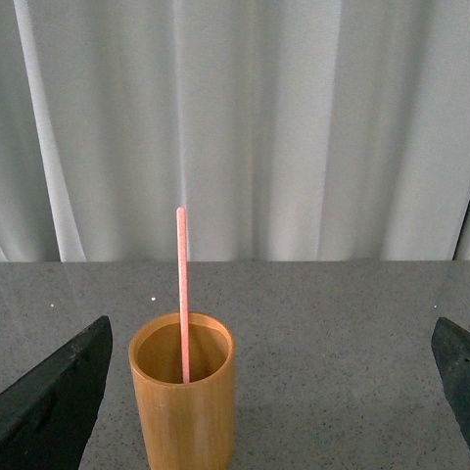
* **offset from gripper axis to the holder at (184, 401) (centimetres):** 4.2 to the left, 16.5 down
* **gap fingertips the chopstick (centimetres):** 23.0
* **the holder along-axis offset from the jaw tips (centimetres):** 10.3
